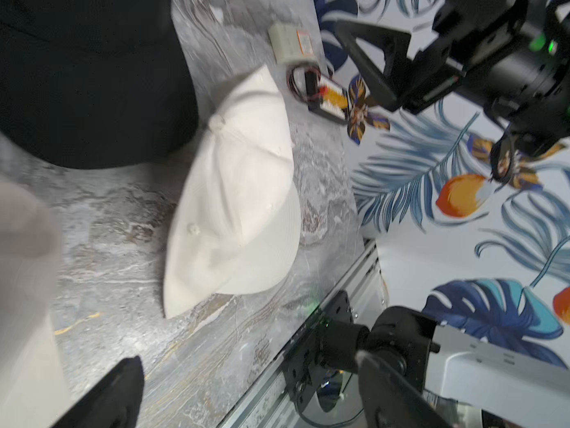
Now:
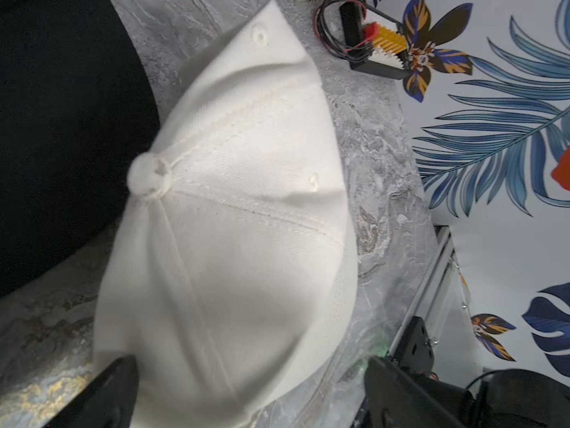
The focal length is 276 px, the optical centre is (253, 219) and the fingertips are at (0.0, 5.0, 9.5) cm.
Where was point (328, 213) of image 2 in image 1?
[284, 163]
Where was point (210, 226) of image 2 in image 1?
[238, 150]
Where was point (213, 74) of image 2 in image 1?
[239, 90]
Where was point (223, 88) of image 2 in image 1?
[244, 96]
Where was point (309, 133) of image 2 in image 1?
[274, 124]
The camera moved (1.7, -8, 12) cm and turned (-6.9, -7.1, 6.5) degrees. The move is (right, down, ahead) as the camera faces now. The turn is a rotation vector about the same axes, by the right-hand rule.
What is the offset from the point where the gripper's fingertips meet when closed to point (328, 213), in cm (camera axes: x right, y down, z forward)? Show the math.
In image 1: (284, 163)
Lens distortion: small, but non-square pixels can throw off triangulation
Depth by eye ≈ 11.3 cm
Right of the camera = (x - centre x) · depth / focal length = (328 - 253) · 11.3 / 276 = 3.1 cm
Down from the camera = (y - centre y) · depth / focal length = (213 - 219) · 11.3 / 276 = -0.2 cm
Offset = (right, down, depth) - fingertips = (3.1, -0.2, 11.3) - (0.0, 5.0, 9.5) = (3.1, -5.2, 1.8) cm
Between the fingers? no
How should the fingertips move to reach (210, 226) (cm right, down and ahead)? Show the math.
In image 1: (238, 150)
Lens distortion: small, but non-square pixels can throw off triangulation
Depth by eye ≈ 9.2 cm
Right of the camera = (x - centre x) · depth / focal length = (210 - 253) · 9.2 / 276 = -1.4 cm
Down from the camera = (y - centre y) · depth / focal length = (226 - 219) · 9.2 / 276 = 0.2 cm
Offset = (right, down, depth) - fingertips = (-1.4, 0.2, 9.2) - (0.0, 5.0, 9.5) = (-1.4, -4.8, -0.3) cm
Between the fingers? no
